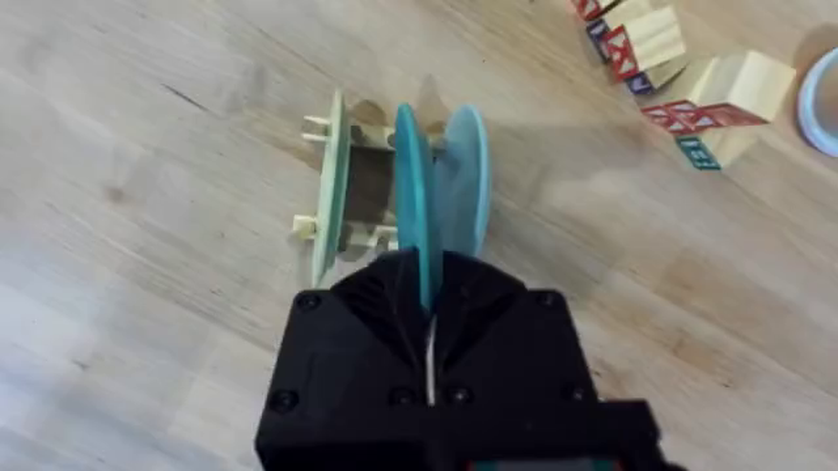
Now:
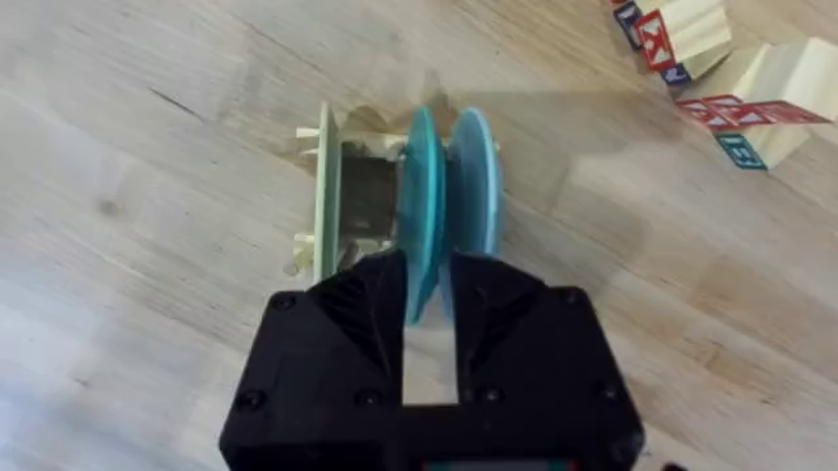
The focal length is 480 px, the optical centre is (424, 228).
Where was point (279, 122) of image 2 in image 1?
[283, 118]
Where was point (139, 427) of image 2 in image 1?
[135, 409]
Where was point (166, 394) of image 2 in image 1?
[164, 377]
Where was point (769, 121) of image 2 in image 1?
[719, 124]
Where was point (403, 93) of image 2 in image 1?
[399, 94]
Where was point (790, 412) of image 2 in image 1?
[747, 396]
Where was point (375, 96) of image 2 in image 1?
[372, 95]
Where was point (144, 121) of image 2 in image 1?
[156, 114]
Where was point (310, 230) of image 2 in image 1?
[309, 220]
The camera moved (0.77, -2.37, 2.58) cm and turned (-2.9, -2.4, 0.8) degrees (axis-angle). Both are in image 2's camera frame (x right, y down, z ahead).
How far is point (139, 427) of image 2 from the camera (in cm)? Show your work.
Same point in image 1: (135, 409)
Lens distortion: small
Without the rotation = (135, 409) rotated by (2.9, 2.4, -0.8) degrees = (169, 382)
Parallax in y = 382 − 427 = -45 px
Pixels from centre = 382 − 228 = 154 px
Depth = (focal length × move down − pixels from centre × move ahead) ÷ parallax = (480 × (-2.37) − 154 × 2.58) ÷ (-45) = (-1137.6 − 397.32) ÷ (-45) = -1534.92 ÷ (-45) = 34.1 cm
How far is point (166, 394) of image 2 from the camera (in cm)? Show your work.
Same point in image 1: (164, 377)
Lens distortion: small
Without the rotation = (164, 377) rotated by (2.9, 2.4, -0.8) degrees = (195, 351)
Parallax in y = 351 − 394 = -43 px
Pixels from centre = 351 − 228 = 123 px
Depth = (focal length × move down − pixels from centre × move ahead) ÷ parallax = (480 × (-2.37) − 123 × 2.58) ÷ (-43) = (-1137.6 − 317.34) ÷ (-43) = -1454.94 ÷ (-43) = 33.8 cm
